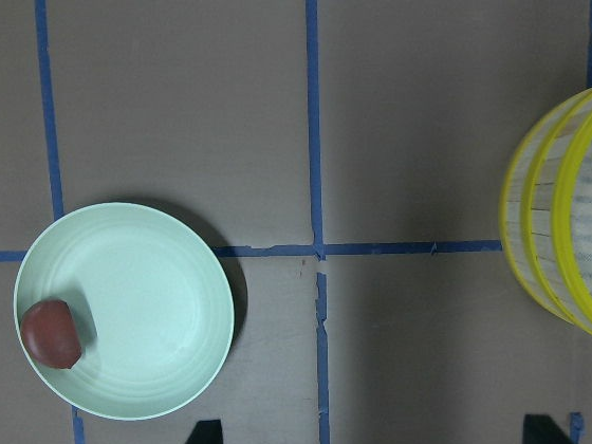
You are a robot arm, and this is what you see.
Q: Gripper needs to go left or right to reach the plate at [144, 288]?
A: left
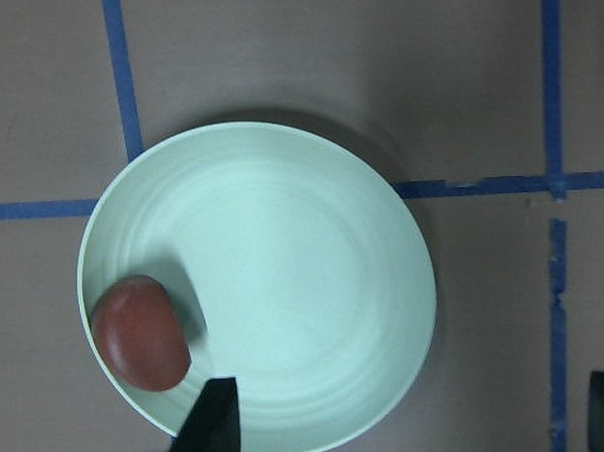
Q: Gripper needs to go left or right to reach the plate at [286, 252]?
A: left
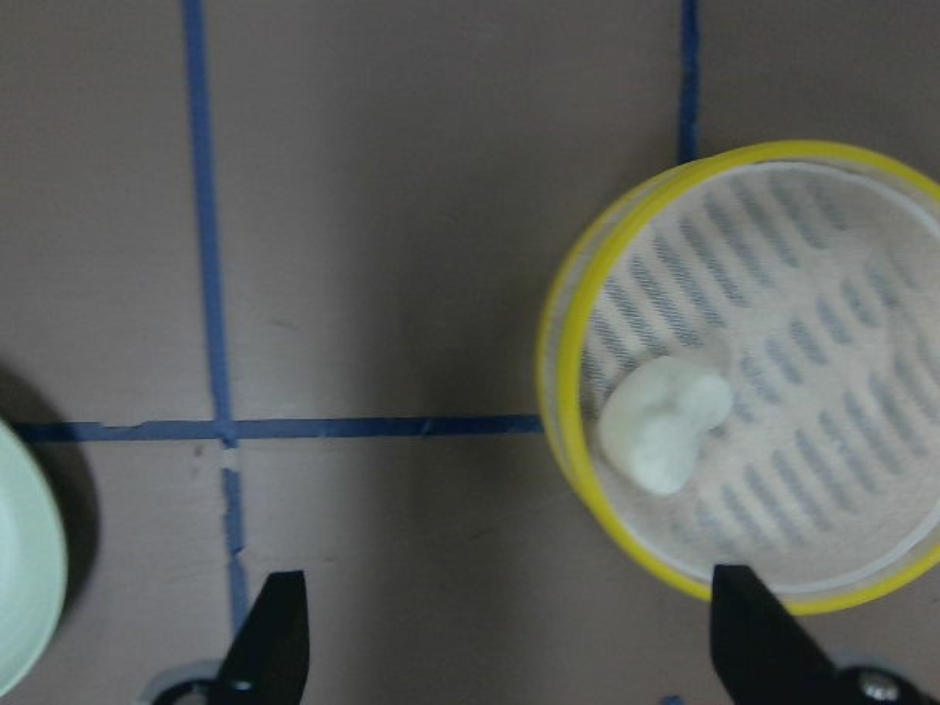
Q: Gripper needs to go left or right to reach the plate at [6, 531]?
A: left
